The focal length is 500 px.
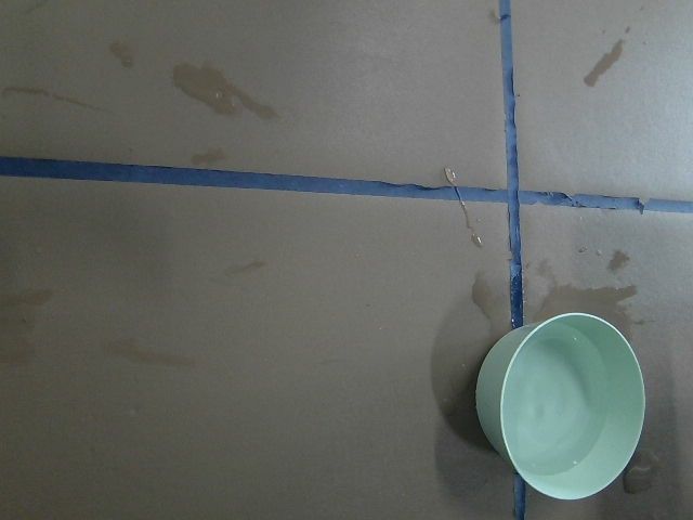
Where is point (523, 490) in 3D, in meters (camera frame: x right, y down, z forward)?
(0.127, 0.164, 0.362)

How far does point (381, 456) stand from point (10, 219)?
25.7cm

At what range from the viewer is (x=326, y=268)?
32.1 cm

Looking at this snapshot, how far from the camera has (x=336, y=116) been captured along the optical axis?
1.079 feet

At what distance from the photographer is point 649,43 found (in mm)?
426

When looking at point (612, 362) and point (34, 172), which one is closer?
point (34, 172)

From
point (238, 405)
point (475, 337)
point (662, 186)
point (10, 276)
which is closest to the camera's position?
point (10, 276)

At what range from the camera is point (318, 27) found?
32.8 centimetres

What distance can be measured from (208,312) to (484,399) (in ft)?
0.614

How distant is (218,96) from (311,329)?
0.153m

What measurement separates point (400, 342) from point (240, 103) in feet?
0.601

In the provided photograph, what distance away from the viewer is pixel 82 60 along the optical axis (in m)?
0.280

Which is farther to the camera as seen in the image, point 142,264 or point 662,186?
point 662,186

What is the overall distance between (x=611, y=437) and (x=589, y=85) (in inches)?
10.60

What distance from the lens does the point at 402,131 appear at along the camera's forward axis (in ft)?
1.129

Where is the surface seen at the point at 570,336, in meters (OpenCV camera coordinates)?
(0.160, 0.053, 0.361)

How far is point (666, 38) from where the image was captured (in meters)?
0.433

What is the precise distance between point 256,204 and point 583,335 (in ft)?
0.801

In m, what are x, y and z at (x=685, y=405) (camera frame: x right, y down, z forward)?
(0.283, 0.119, 0.418)

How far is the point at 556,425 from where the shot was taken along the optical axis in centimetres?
36.3

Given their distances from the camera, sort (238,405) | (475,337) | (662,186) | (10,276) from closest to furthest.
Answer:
(10,276)
(238,405)
(475,337)
(662,186)

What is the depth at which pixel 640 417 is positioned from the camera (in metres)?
0.345

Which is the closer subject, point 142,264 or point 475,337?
point 142,264
